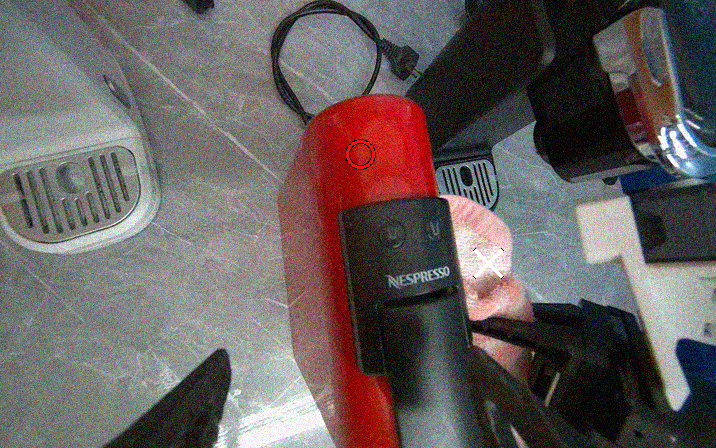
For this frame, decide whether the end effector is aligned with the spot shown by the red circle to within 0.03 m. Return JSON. {"answer": false}
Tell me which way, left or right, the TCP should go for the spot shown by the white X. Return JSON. {"answer": "right"}
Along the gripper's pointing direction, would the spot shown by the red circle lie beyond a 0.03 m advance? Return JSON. {"answer": true}
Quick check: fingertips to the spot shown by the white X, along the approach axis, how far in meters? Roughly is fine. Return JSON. {"answer_m": 0.07}
